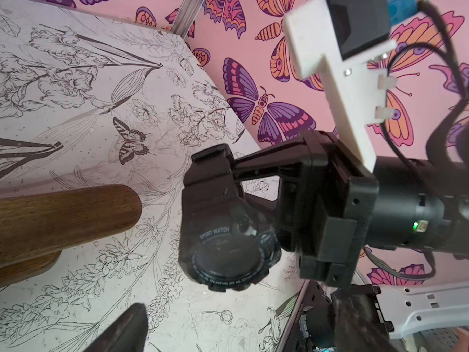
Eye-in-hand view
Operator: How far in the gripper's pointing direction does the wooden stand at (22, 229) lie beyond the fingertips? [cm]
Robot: 9.0cm.
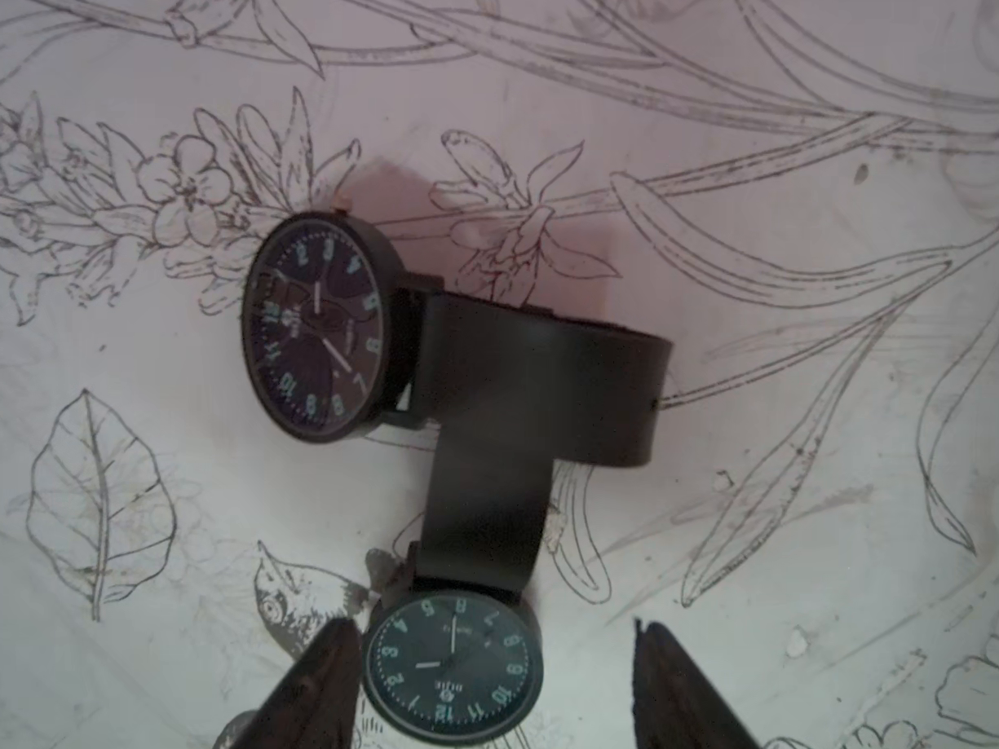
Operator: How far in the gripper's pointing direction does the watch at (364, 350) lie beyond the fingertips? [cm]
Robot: 2.3cm.
